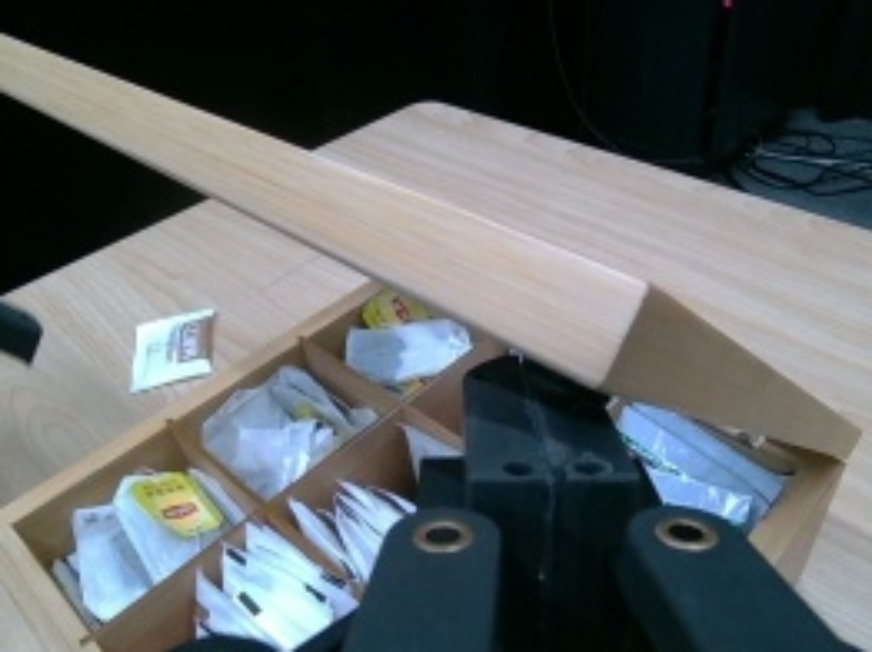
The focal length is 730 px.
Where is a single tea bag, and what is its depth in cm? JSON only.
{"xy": [174, 350], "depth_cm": 45.5}
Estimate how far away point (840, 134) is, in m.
2.04
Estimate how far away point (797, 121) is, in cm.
211.4
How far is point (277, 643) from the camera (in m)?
0.23
